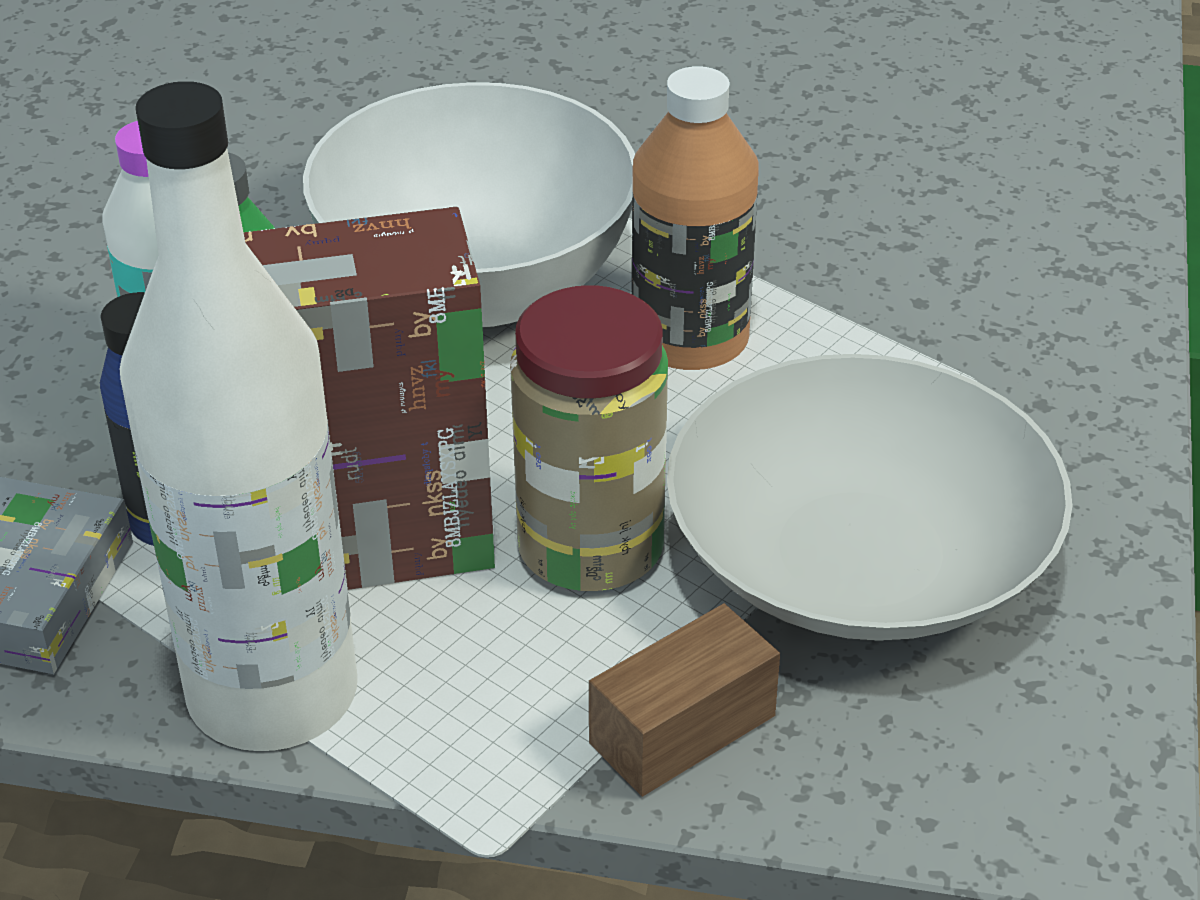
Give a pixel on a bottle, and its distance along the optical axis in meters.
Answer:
(233, 453), 0.793 meters

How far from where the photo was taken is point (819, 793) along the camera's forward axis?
89.0cm

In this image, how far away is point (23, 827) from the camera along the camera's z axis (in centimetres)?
205.6

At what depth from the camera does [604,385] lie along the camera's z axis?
0.891m

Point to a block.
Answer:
[682, 698]

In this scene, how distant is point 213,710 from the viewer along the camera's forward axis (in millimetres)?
897

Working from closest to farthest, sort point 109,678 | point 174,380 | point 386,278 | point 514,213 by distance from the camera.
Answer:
point 174,380
point 386,278
point 109,678
point 514,213

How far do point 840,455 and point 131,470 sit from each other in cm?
33.9

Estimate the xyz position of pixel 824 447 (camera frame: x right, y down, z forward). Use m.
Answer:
(0.110, -0.001, 1.032)

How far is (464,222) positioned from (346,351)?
1.023ft

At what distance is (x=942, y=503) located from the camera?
101.3cm

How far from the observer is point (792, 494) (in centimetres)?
101.9

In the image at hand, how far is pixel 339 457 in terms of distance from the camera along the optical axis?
3.030 ft

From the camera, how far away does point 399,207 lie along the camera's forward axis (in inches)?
46.23

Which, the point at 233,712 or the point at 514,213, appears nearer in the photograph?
the point at 233,712

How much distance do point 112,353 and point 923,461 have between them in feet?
1.270

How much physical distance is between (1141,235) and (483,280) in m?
0.390

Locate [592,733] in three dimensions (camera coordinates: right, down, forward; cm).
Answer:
(-0.3, 12.1, 90.1)

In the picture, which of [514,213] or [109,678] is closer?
[109,678]
